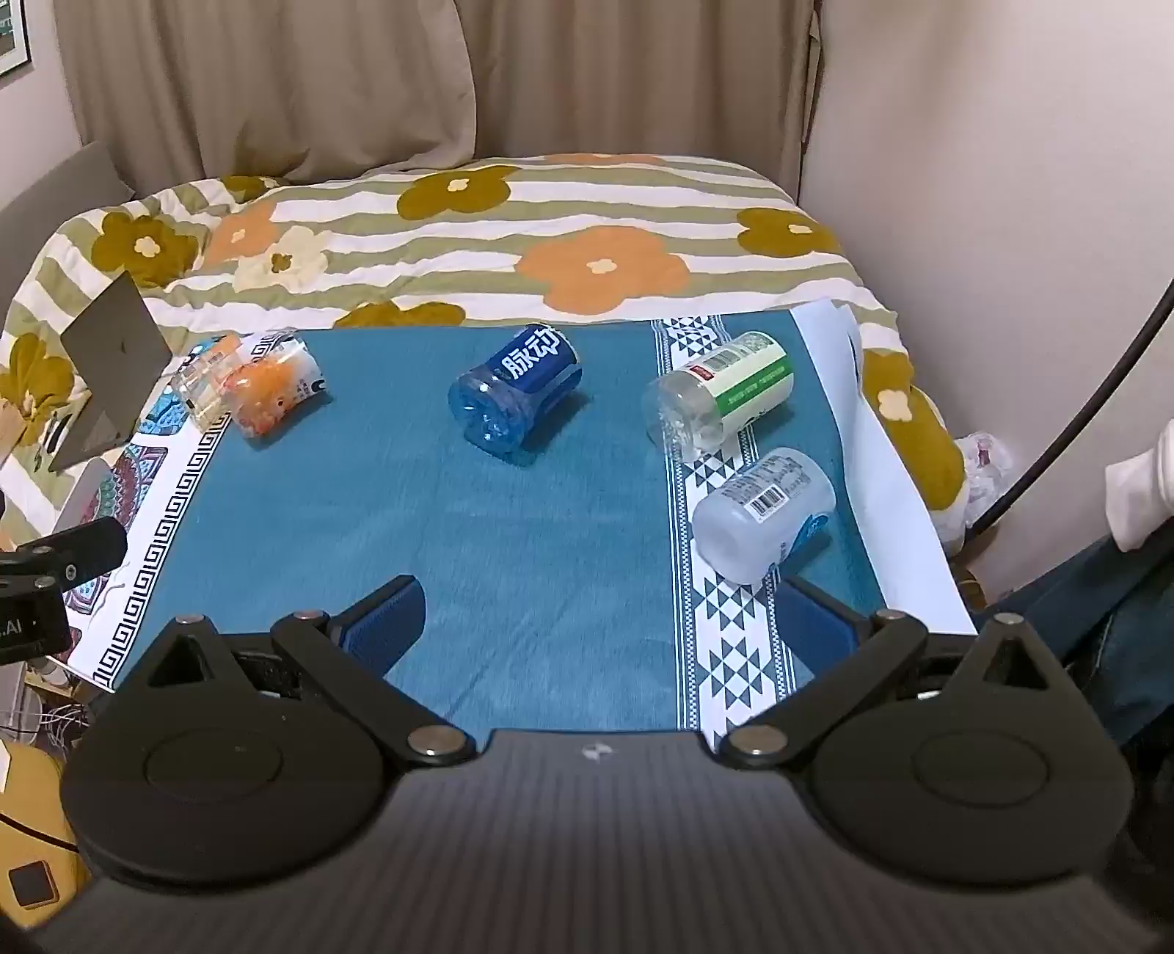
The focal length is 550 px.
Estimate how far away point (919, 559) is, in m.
0.275
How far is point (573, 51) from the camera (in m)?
1.149
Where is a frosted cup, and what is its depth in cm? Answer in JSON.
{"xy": [764, 514], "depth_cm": 29.6}
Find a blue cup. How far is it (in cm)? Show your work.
Pixel: (518, 392)
Edge pixels: (464, 431), (573, 347)
Span in pixels = √((573 - 464)² + (431 - 347)²) = 138 px
Real span ≈ 10.1 cm
Depth = focal length · real span / span in pixels = 550 · 10.1 / 138 = 40.3 cm
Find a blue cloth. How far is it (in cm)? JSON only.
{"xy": [478, 528], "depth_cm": 36.1}
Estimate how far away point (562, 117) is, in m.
1.286
